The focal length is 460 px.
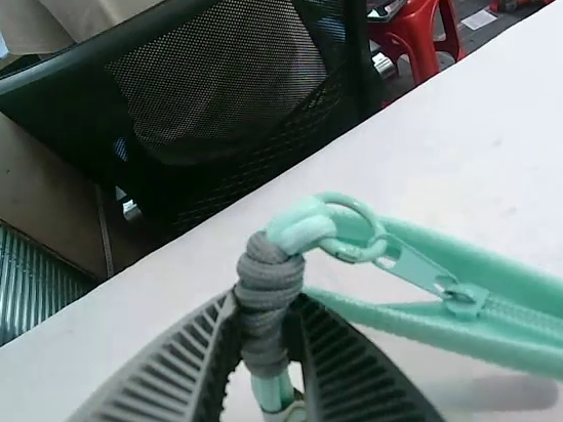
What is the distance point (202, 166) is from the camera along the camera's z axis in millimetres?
728

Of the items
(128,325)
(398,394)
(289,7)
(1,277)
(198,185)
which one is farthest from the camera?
(1,277)

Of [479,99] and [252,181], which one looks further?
[252,181]

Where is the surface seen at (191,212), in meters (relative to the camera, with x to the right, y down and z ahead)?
(-0.151, 0.003, 0.770)

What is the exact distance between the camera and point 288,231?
120 mm

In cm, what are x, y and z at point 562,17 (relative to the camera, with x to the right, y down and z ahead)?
(30.5, -21.0, 50.7)

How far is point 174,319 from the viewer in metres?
0.435

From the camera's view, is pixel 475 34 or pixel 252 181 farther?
pixel 475 34

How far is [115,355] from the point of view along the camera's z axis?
0.435m

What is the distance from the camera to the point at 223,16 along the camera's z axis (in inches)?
21.57

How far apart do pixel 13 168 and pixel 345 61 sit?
890mm

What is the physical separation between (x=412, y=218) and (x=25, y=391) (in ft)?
1.330

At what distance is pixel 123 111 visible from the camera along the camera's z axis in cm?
59.2

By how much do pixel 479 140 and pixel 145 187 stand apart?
481 millimetres

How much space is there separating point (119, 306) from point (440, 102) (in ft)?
1.303

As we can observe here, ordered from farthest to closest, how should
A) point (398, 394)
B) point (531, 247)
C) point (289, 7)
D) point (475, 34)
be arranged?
1. point (475, 34)
2. point (289, 7)
3. point (531, 247)
4. point (398, 394)

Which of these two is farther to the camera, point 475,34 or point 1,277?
point 475,34

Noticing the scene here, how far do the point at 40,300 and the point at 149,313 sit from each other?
65.6 cm

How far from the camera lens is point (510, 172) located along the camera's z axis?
402 mm

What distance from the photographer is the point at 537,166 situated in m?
0.396

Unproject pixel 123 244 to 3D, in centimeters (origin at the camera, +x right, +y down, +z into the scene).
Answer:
(-46.5, 9.8, 135.8)

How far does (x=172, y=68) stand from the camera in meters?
0.570

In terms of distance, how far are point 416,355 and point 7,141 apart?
1224 mm
